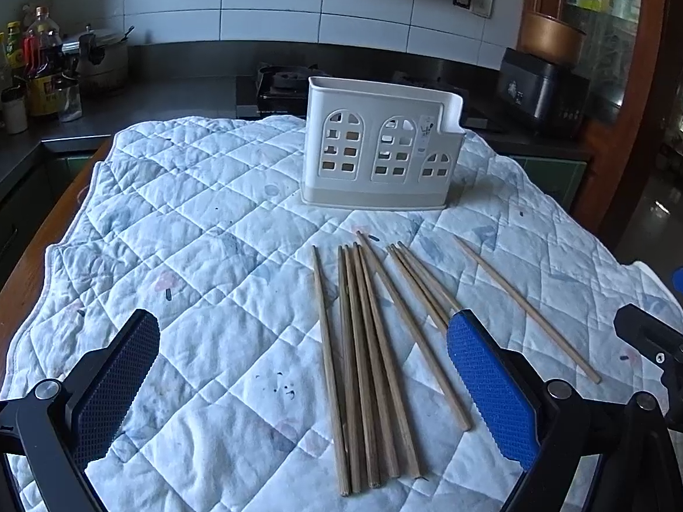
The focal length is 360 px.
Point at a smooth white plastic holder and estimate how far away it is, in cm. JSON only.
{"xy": [381, 146], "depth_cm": 39.7}
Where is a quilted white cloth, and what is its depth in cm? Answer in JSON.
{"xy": [193, 225], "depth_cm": 38.4}
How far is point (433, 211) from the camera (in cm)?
44.9
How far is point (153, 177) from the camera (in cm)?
46.9
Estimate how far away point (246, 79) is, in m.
1.05
